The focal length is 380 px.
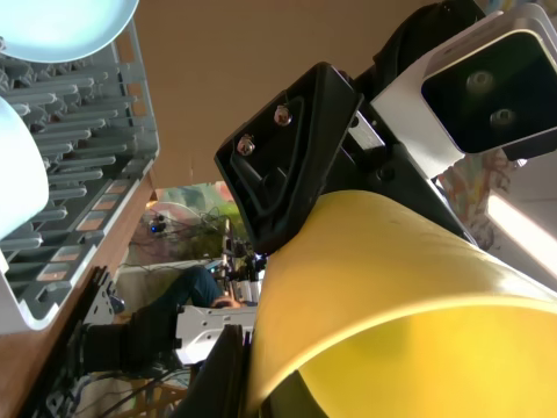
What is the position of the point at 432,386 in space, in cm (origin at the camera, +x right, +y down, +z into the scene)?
(4.6, 5.3, 11.5)

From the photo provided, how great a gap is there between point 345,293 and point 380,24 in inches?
34.80

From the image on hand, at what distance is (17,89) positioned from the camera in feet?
1.224

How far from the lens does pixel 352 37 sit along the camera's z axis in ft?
2.718

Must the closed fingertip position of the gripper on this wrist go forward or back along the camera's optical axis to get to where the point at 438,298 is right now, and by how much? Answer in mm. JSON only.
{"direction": "back", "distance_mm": 35}

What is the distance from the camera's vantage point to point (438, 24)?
211 millimetres

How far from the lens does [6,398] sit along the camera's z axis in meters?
0.371

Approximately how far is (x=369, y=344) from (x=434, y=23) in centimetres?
17.9

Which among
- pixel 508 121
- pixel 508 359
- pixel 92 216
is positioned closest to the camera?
pixel 508 359

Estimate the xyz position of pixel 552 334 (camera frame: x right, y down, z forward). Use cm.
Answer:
(6.2, 2.9, 8.9)

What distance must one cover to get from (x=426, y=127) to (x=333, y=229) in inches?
4.00

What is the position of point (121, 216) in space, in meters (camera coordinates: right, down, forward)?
(-0.309, 0.015, 0.717)

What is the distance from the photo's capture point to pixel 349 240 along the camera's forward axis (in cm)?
8.8

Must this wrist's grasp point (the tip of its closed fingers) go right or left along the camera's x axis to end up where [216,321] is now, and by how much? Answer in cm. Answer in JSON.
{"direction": "left", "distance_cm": 7.3}

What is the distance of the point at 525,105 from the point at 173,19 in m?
0.789

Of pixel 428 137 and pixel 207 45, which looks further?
pixel 207 45

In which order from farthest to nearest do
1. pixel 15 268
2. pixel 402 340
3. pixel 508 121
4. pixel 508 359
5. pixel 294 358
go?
pixel 15 268 > pixel 508 121 > pixel 402 340 > pixel 508 359 > pixel 294 358

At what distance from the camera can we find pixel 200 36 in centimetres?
79.7

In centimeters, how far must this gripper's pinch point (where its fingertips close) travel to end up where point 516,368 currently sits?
6.9

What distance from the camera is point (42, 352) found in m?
0.439

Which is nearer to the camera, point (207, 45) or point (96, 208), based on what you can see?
point (96, 208)

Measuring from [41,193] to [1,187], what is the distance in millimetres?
37

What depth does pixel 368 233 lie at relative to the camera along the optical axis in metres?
0.089

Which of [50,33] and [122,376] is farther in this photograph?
[122,376]

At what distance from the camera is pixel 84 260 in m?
0.371

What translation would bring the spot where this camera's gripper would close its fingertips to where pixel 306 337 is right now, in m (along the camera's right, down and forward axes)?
(0.012, -0.012, -0.031)
